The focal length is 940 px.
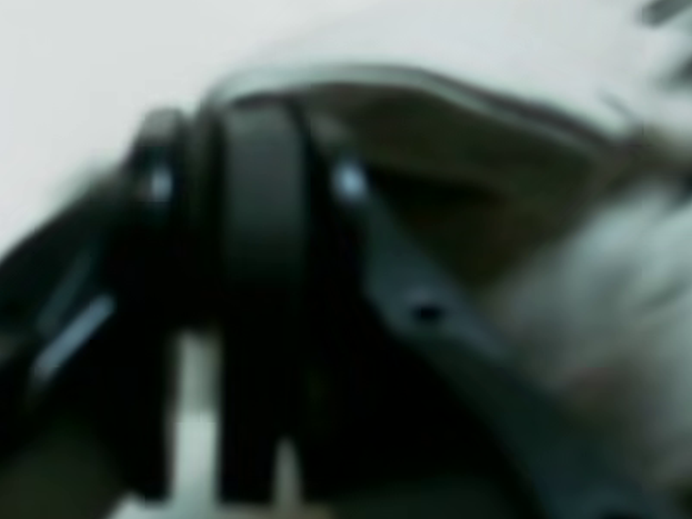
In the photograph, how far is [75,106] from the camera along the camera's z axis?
33.1 cm

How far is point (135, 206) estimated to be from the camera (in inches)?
3.92

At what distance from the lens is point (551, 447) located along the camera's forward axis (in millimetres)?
73

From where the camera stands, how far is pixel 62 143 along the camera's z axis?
1.050 ft
